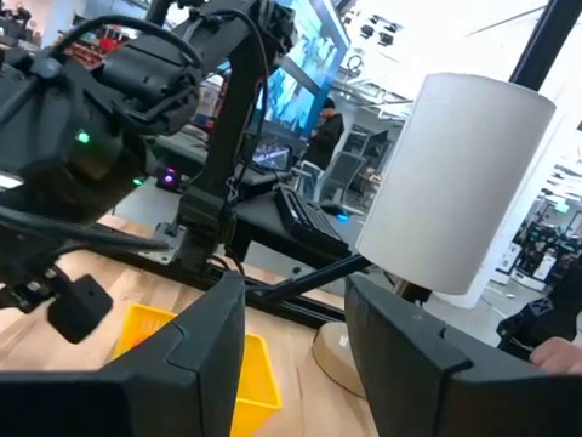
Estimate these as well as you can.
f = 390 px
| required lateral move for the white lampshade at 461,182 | right |
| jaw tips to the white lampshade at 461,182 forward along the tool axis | 13.7 inches |
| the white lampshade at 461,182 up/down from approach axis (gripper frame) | down: 2.2 inches |
